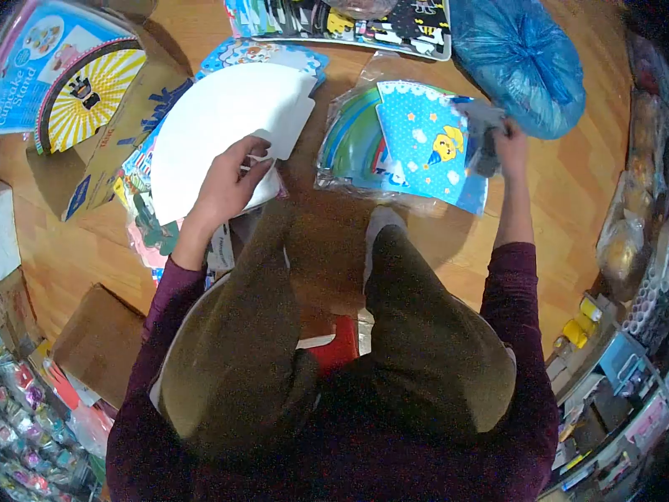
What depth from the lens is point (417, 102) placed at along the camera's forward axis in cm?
40.8

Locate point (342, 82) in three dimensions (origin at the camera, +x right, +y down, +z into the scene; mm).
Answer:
(19, -318, 411)

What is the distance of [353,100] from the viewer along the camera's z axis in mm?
416

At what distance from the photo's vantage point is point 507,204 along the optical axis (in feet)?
1.10

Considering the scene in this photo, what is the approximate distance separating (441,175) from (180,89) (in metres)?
0.56

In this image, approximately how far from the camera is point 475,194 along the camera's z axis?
492mm

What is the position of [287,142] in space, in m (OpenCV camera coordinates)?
(-0.075, -0.176, 0.387)

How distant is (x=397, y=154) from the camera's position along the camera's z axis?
1.492 ft

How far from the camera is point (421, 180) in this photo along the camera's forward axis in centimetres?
48.0

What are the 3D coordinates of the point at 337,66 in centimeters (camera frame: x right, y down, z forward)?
(1.0, -34.9, 39.6)

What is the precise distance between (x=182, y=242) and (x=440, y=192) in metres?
0.48

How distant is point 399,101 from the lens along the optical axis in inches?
16.02

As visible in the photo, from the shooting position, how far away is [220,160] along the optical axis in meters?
0.27

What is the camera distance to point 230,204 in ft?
0.92
